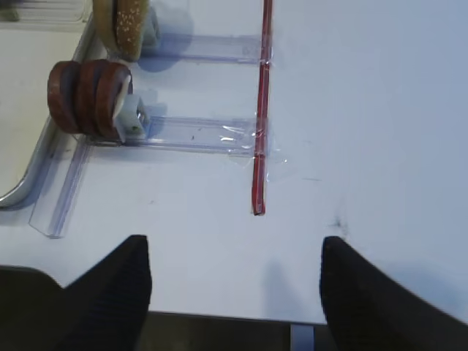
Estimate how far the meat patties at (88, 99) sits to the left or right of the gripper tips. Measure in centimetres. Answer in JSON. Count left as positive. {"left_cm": 11.9}
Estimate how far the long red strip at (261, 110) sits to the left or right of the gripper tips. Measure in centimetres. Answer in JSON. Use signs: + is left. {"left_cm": -2.7}
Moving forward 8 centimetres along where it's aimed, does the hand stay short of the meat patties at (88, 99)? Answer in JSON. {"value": true}
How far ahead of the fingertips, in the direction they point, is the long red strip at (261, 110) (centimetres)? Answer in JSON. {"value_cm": 25.6}
